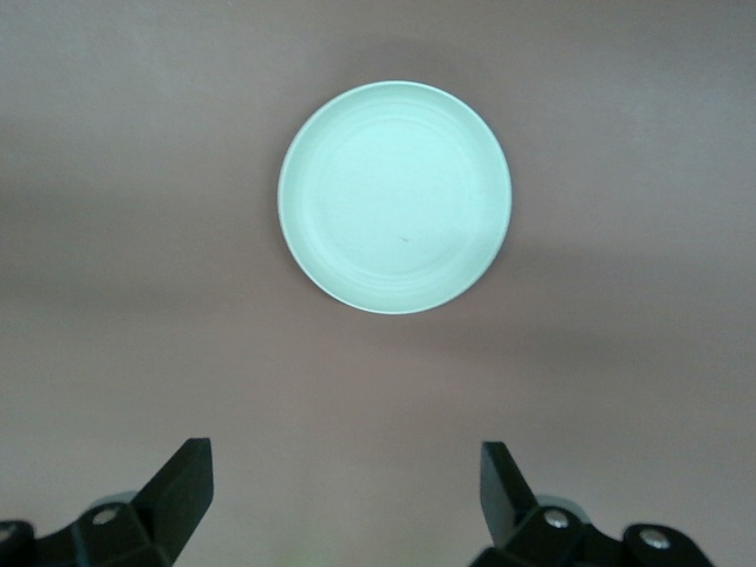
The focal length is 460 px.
Q: Width across the mint green plate at <395, 186>, please. In mm, please. Number only.
A: 227
Q: I want to know how far the mint green plate at <395, 186> is from the camera. In mm, please. Number only.
A: 459
